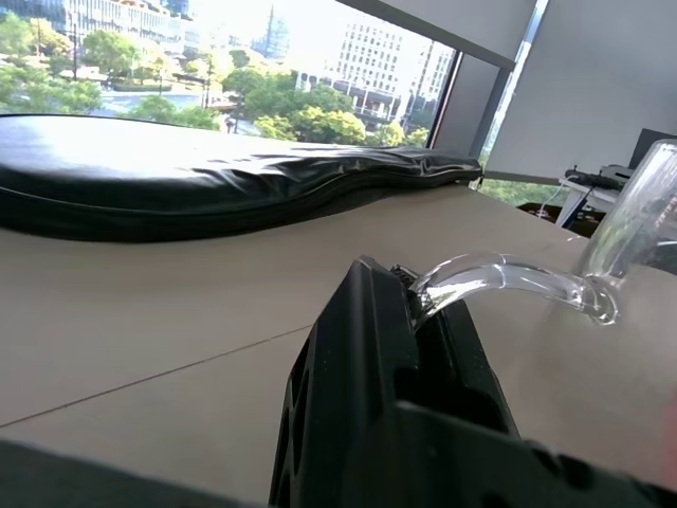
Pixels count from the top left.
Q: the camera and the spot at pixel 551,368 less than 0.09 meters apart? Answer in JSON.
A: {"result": false}
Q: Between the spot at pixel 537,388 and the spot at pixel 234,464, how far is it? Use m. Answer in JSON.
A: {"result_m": 0.121}
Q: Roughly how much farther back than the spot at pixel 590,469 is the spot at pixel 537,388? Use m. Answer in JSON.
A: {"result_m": 0.116}
